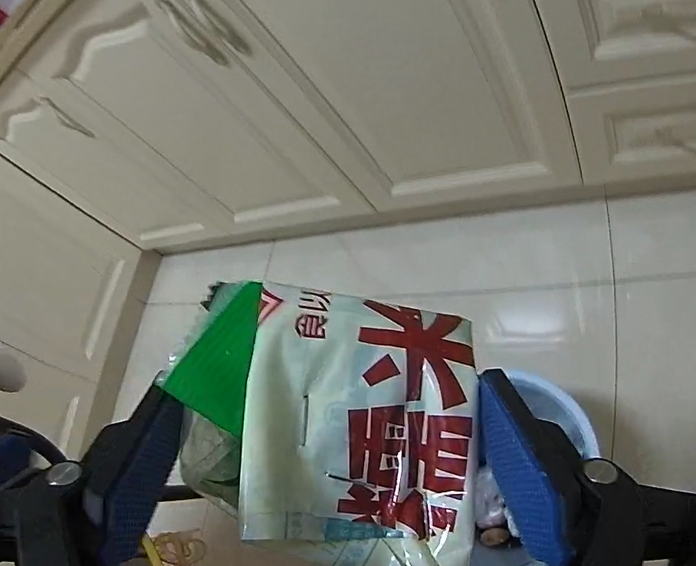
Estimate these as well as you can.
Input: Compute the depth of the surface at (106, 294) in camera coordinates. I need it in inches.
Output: 49.5
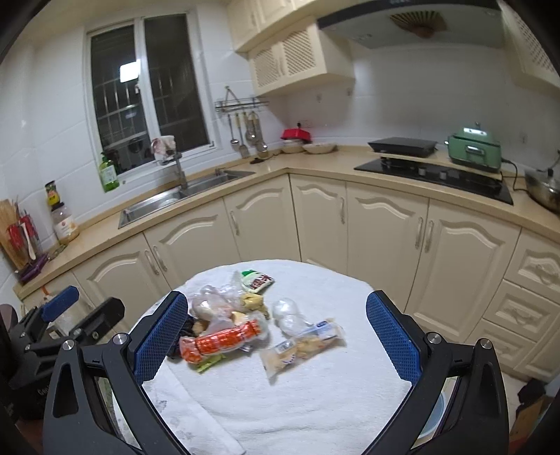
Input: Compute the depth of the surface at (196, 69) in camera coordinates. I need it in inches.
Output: 49.7
